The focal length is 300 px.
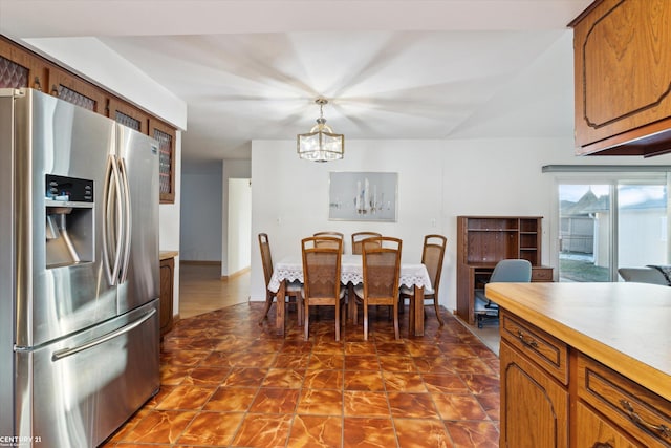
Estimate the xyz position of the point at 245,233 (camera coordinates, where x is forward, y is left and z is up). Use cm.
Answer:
(752, 221, -23)

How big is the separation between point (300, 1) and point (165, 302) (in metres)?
2.47

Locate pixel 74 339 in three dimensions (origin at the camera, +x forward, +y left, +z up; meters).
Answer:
(1.40, 1.19, -0.53)

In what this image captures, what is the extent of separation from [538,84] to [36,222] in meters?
3.51

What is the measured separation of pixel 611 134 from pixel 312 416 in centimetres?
204

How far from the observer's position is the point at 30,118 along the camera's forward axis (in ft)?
4.05

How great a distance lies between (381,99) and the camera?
290 centimetres

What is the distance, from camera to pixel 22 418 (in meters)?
1.23

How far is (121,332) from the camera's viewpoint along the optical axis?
165cm

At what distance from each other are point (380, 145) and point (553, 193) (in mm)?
2494

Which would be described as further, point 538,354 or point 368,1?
point 368,1

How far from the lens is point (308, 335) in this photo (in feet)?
10.3

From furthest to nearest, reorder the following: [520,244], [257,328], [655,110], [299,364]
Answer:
[520,244], [257,328], [299,364], [655,110]

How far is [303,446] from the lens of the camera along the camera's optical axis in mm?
1605

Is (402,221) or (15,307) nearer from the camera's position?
(15,307)

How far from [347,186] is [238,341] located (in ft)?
8.18

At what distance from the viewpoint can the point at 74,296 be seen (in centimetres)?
139

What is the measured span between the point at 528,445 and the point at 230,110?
3.48m

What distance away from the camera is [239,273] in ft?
21.9

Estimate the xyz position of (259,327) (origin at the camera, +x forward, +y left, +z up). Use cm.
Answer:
(339, 84, -115)

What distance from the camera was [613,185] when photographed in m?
4.25

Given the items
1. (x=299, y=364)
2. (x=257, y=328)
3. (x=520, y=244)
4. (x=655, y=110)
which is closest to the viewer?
(x=655, y=110)

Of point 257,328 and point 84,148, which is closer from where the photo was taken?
point 84,148
